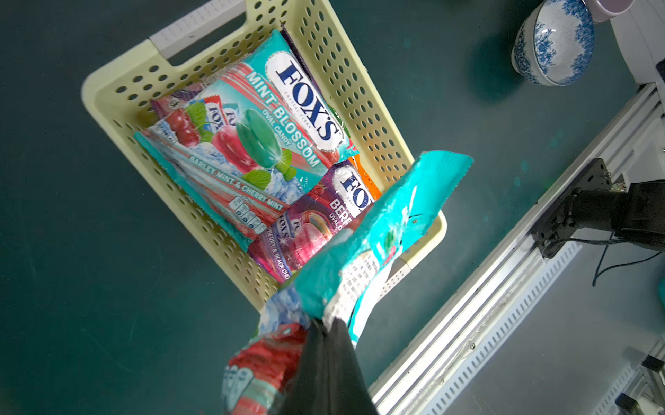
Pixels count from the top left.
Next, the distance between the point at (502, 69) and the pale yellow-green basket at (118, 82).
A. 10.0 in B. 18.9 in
B.
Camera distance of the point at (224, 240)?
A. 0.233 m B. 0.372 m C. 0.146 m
A.
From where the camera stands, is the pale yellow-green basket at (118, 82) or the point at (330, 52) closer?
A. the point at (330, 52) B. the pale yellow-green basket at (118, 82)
B.
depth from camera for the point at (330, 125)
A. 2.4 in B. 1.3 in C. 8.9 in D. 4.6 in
C.
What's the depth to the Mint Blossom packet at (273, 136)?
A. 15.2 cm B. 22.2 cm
B.
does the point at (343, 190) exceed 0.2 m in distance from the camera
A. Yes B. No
A.
